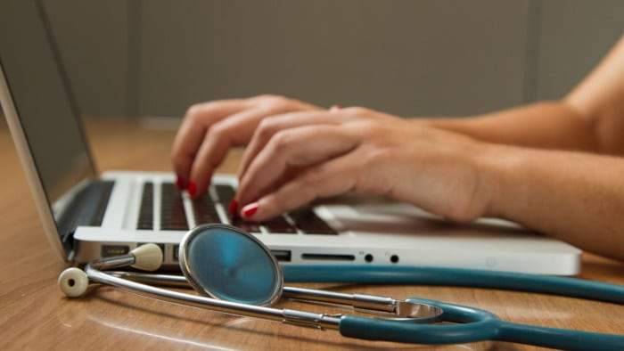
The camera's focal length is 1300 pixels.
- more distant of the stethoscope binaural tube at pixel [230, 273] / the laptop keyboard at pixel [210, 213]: laptop keyboard
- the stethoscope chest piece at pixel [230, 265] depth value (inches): 20
